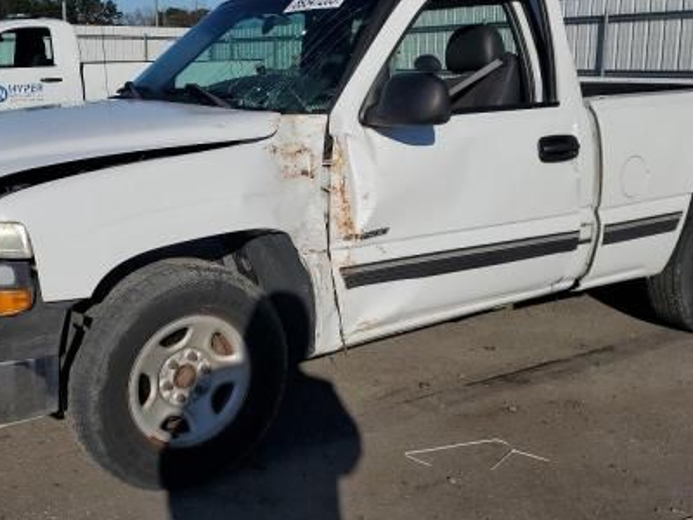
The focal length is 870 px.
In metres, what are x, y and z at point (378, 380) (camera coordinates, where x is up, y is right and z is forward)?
(-0.61, 0.16, 4.50)

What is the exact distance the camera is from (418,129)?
3601 mm

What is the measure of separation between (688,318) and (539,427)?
5.31 ft

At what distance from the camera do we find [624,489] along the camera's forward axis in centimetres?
346

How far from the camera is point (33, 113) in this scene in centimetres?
386

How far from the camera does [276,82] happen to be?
3.72 metres

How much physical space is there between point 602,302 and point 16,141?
161 inches

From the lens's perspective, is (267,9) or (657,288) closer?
(267,9)

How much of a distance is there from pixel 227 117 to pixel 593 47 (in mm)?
14559

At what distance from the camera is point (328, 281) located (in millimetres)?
3518

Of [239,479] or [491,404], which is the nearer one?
[239,479]

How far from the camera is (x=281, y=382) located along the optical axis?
3430 mm

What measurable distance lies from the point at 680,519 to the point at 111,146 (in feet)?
8.05

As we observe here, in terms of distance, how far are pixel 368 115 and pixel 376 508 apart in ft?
4.94

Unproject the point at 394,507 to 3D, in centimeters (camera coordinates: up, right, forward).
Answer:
(-91, 17, 329)

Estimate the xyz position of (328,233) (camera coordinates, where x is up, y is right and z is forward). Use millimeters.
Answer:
(109, -74, 3485)

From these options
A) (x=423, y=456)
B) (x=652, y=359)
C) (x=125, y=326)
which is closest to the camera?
(x=125, y=326)

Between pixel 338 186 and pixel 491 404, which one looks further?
pixel 491 404

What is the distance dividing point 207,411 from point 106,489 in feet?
1.61

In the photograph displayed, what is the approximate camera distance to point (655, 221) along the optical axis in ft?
15.2

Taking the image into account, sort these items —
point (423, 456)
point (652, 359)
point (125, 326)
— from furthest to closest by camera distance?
point (652, 359) → point (423, 456) → point (125, 326)

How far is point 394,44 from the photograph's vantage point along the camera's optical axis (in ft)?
11.8

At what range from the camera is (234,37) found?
13.8 feet
